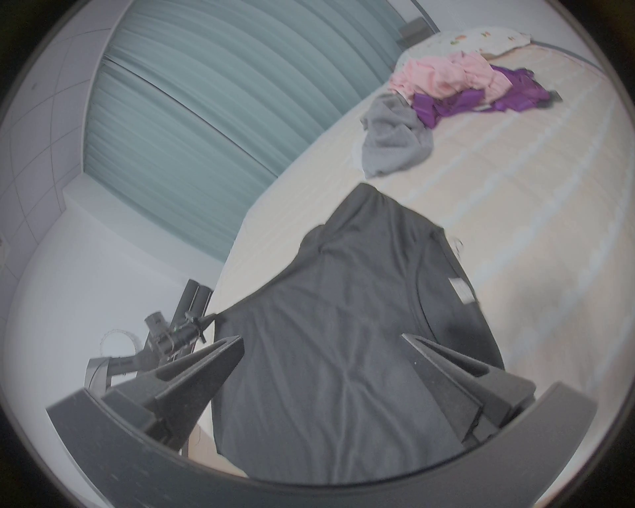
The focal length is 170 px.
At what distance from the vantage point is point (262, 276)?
0.481 metres

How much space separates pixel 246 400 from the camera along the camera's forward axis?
261 mm

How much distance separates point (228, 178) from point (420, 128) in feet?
5.684

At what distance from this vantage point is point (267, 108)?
106.1 centimetres

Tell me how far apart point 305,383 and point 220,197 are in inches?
77.52

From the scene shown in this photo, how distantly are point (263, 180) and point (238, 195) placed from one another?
0.349 metres

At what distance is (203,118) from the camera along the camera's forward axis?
1.044 metres

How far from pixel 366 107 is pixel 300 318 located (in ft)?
3.113

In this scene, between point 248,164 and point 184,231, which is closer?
point 248,164

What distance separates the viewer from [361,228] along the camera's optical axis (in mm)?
278

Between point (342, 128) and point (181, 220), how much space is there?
2.239 metres

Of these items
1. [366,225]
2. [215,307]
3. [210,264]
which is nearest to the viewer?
[366,225]

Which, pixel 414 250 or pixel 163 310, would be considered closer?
pixel 414 250

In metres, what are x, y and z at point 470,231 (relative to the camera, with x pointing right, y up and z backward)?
(0.172, 0.024, -0.154)

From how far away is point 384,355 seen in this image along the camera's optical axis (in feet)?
0.523

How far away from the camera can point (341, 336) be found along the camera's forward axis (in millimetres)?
208

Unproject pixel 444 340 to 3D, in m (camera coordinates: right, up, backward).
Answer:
(0.116, -0.080, -0.125)

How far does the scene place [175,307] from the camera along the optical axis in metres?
1.729

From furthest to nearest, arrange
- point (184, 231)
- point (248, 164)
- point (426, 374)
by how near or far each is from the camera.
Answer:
point (184, 231) > point (248, 164) > point (426, 374)

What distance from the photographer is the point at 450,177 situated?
0.200m

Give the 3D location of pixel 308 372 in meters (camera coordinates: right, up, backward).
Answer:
(-0.013, -0.166, -0.210)

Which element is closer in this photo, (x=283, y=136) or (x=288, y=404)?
(x=288, y=404)

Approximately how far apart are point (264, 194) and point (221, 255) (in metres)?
1.628
